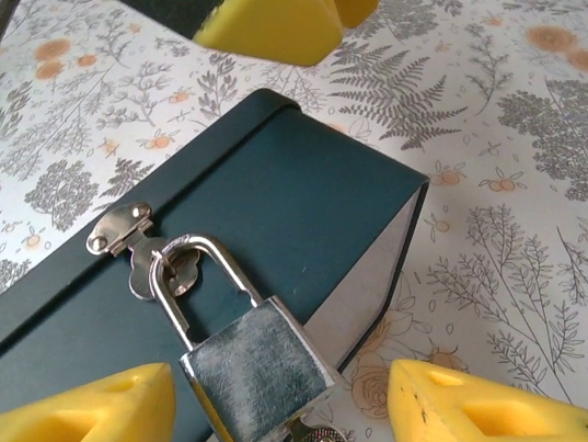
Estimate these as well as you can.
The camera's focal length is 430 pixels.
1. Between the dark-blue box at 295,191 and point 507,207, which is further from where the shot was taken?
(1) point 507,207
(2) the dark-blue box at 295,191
(1) point 507,207
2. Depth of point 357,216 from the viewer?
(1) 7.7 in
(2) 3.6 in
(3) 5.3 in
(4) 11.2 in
(3) 5.3 in
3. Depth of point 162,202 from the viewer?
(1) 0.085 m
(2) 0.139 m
(2) 0.139 m
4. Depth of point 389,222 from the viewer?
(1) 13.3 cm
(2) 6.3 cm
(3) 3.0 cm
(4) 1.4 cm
(1) 13.3 cm
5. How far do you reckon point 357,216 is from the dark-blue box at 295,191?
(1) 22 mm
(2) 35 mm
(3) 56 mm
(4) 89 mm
(1) 22 mm
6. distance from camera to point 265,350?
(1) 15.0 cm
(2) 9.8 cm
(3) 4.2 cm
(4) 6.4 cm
(2) 9.8 cm
